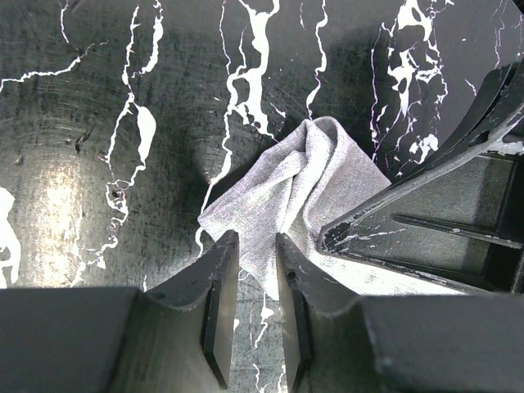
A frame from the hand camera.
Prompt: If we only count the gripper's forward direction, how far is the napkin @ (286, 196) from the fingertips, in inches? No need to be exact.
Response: 1 inch along the approach axis.

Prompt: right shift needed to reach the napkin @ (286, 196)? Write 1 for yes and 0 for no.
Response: 1

